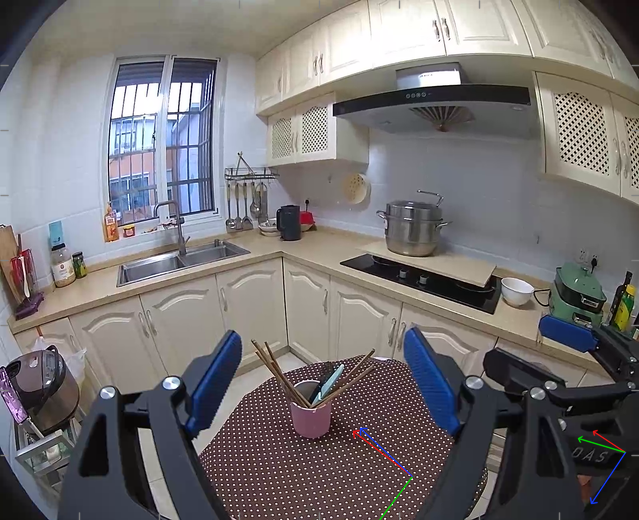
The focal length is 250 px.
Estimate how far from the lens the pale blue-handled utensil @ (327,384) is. 16.9 inches
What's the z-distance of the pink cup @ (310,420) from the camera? 15.7 inches
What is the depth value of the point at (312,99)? 51.7 inches
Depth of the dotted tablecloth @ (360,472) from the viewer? 13.4 inches
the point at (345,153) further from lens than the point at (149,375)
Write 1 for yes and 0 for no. 1
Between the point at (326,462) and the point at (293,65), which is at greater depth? the point at (293,65)
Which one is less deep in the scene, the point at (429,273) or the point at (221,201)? the point at (429,273)
